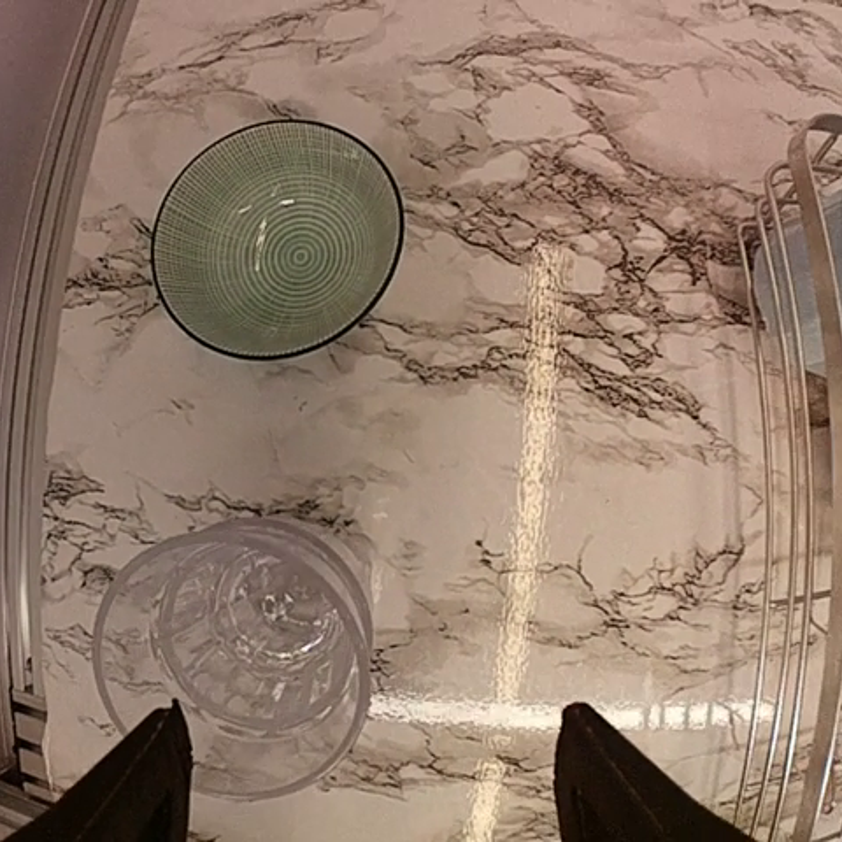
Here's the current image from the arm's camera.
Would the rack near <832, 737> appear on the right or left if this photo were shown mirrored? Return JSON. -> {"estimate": "left"}
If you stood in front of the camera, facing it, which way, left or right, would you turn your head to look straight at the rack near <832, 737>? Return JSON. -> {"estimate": "left"}
